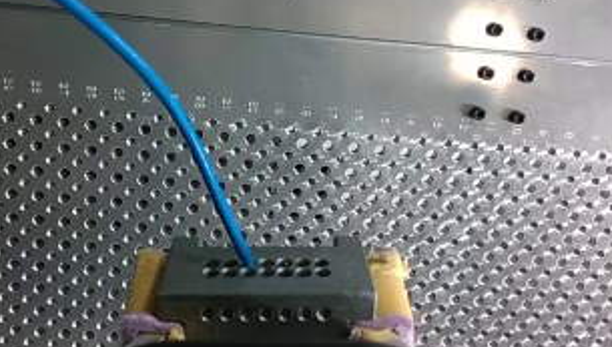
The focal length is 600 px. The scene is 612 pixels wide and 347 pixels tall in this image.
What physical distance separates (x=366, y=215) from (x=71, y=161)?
0.760ft

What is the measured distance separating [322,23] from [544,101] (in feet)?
0.579

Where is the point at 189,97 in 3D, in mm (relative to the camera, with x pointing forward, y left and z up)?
(442, 86, 56)

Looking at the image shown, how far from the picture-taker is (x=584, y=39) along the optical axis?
0.454 meters

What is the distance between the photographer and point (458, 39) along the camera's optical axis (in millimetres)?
446

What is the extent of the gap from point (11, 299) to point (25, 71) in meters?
0.188

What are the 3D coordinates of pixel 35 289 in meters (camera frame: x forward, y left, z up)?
(0.477, 0.220, -0.095)

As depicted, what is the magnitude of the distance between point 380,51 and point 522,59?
0.341 feet

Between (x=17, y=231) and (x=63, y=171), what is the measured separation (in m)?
0.062

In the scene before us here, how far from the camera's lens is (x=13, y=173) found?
448 mm

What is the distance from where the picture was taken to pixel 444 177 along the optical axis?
477 millimetres

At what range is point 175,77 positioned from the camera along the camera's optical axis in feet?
1.434

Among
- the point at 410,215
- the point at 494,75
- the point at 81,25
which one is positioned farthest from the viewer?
the point at 410,215

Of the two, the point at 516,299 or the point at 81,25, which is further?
the point at 516,299

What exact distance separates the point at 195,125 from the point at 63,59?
10.5 cm

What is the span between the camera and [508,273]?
0.506 metres

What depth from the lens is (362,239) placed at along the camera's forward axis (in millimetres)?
488

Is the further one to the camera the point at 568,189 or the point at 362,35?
the point at 568,189

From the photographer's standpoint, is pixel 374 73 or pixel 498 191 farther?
pixel 498 191

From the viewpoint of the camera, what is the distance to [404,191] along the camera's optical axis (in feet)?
1.566

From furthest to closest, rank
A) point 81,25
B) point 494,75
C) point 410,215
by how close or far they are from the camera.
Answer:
point 410,215, point 494,75, point 81,25

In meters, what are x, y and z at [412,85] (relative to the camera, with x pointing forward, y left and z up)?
(0.453, -0.078, 0.065)

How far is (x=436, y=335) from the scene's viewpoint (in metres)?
0.519
